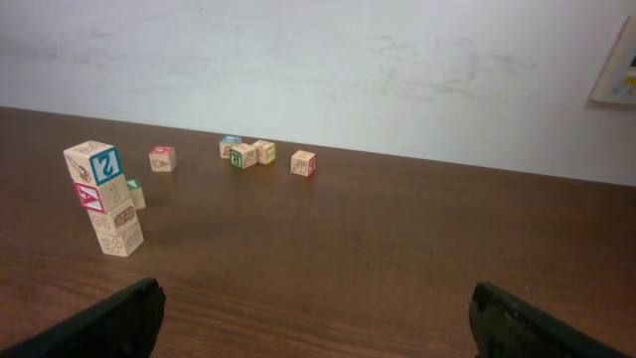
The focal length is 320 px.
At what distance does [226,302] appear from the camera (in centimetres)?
30.0

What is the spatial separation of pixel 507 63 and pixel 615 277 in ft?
1.123

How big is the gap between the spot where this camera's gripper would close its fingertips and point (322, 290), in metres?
0.239

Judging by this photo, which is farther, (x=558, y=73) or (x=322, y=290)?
(x=558, y=73)

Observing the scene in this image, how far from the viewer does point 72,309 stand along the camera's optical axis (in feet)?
0.928

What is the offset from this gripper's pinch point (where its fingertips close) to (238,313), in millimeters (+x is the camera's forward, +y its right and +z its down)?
(196, -70, 88)

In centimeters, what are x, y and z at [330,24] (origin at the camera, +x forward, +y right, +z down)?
(54.1, 2.6, -25.8)

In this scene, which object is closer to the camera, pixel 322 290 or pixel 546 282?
pixel 322 290

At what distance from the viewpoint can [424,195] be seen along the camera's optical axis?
0.499m

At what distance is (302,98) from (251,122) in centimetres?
11.8

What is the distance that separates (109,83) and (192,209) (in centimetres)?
42.6

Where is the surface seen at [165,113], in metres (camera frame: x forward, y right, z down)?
(0.674, -0.314, -0.134)

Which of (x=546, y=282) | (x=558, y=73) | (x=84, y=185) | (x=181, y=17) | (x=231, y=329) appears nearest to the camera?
(x=231, y=329)

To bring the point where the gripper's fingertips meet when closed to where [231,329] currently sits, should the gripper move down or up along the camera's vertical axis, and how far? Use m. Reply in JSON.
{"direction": "down", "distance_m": 0.096}

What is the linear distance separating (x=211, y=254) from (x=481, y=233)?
34.0cm

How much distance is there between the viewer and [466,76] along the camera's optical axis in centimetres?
54.3

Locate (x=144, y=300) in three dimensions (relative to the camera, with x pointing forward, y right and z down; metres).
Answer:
(0.085, -0.045, 0.033)

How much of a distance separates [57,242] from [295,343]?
0.292 metres

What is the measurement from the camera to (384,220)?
0.434 meters

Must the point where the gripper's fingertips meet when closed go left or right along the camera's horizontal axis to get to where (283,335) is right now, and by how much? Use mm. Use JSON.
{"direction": "left", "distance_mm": 27}

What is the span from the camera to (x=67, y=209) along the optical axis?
0.409 meters

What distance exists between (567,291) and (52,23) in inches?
36.74

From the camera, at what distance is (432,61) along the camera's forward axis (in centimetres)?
54.1

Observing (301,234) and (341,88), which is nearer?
(301,234)

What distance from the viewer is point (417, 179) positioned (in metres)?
0.545

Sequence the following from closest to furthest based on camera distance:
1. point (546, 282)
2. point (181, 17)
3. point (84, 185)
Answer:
point (84, 185) → point (546, 282) → point (181, 17)

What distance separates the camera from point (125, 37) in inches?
24.02
